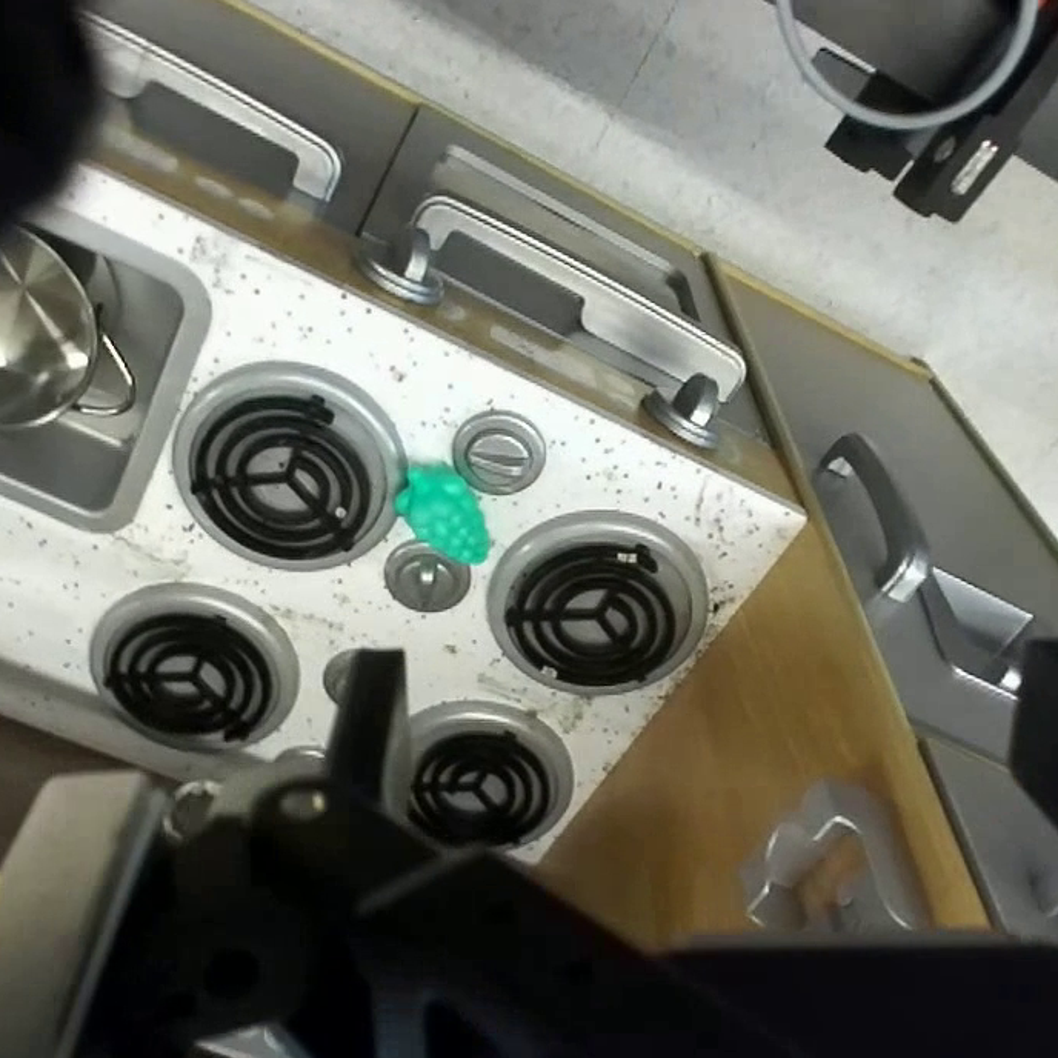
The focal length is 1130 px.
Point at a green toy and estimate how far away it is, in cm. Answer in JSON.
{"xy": [445, 514], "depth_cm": 62.5}
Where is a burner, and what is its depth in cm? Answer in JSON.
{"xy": [286, 483], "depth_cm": 65.4}
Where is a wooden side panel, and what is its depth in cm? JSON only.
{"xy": [751, 706], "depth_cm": 64.0}
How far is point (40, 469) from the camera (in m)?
0.66
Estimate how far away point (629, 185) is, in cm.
111.2
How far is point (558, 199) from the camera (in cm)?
95.9
